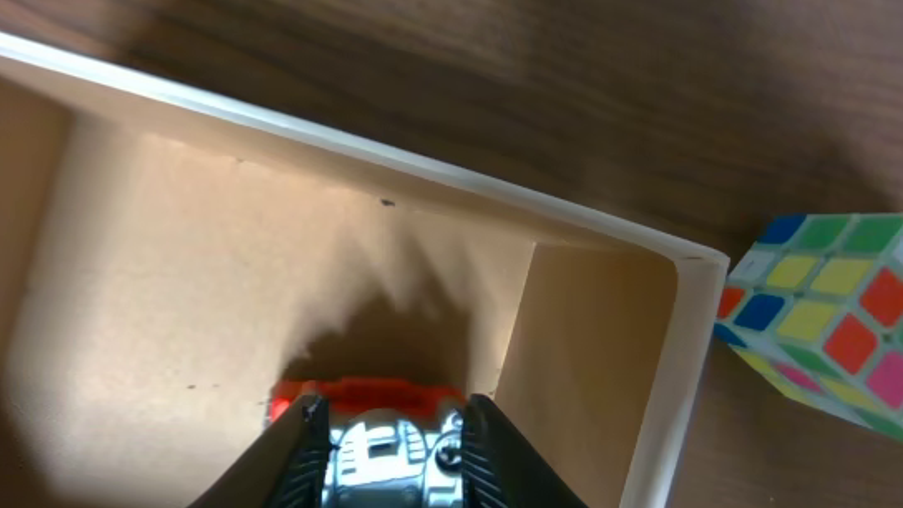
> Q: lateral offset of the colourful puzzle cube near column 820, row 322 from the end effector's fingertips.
right by 13.8 cm
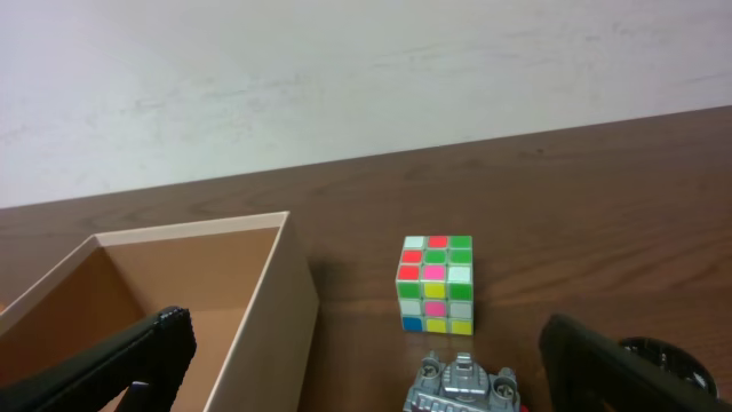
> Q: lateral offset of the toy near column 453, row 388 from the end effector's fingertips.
right by 4.7 cm
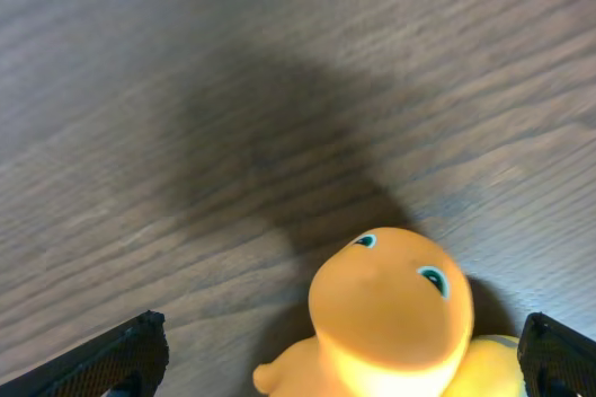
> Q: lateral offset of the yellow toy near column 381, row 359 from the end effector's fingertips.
right by 1.5 cm
